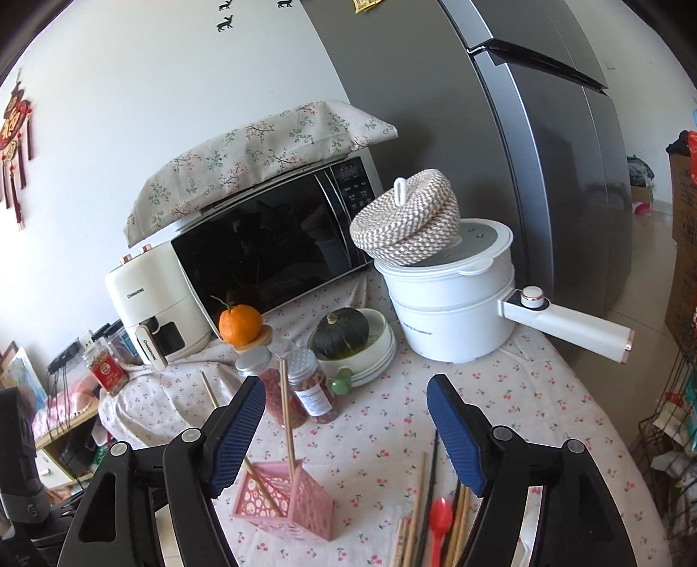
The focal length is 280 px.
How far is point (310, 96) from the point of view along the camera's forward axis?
2.544ft

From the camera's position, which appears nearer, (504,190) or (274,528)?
(274,528)

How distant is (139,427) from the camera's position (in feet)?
1.67

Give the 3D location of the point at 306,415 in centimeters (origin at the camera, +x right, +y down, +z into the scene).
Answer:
(-7.2, 22.2, 42.4)

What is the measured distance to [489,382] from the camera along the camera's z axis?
1.178ft

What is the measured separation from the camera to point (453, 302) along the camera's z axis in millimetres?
362

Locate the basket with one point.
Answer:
(285, 503)

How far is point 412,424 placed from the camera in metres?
0.35

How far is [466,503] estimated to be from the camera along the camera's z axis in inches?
8.23

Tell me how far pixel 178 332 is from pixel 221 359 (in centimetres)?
13.1

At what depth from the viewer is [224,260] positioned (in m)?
0.53

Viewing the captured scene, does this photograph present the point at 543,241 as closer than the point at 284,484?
No

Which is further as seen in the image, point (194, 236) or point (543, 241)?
point (194, 236)

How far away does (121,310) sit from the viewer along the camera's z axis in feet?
1.70

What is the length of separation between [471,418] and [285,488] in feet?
0.99

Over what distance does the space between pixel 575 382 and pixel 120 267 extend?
920mm

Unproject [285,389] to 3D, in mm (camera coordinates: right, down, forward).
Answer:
(-61, 102, 248)

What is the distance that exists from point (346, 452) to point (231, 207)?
19.13 inches
